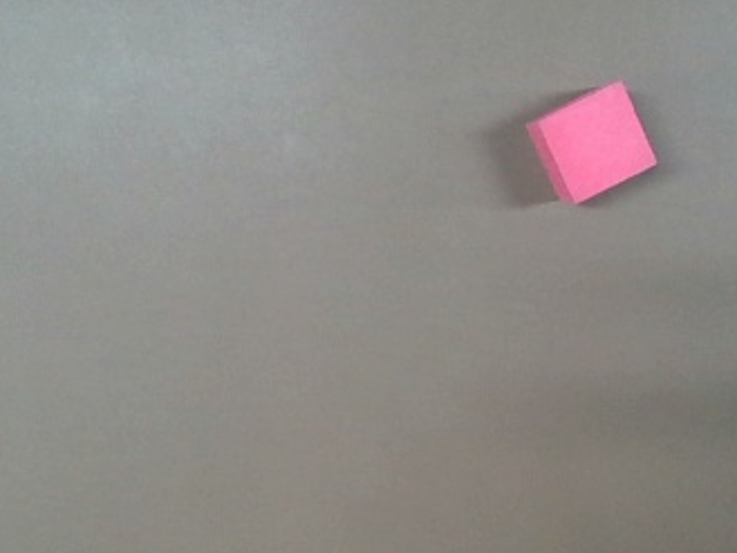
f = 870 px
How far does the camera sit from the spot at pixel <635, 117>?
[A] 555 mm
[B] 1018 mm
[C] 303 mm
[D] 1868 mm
A
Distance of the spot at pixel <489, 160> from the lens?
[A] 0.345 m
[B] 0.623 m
B
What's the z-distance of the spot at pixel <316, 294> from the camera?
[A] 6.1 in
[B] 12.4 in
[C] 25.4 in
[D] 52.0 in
C
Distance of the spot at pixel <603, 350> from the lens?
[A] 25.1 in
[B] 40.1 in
A
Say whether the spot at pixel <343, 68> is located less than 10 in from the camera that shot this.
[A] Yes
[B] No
B
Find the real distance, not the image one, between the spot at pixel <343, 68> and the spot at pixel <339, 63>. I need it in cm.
0.4 cm
